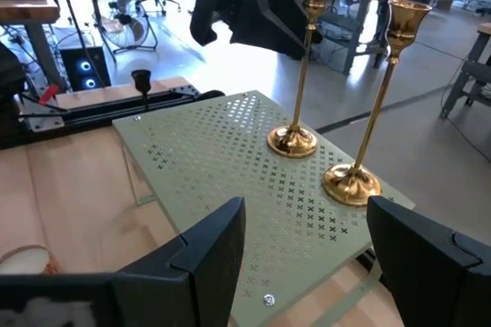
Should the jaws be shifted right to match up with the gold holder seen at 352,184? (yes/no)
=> Yes.
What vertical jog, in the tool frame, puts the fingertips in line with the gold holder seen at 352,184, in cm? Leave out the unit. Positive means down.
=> 8.2
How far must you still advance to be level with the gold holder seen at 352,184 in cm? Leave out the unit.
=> 20.0
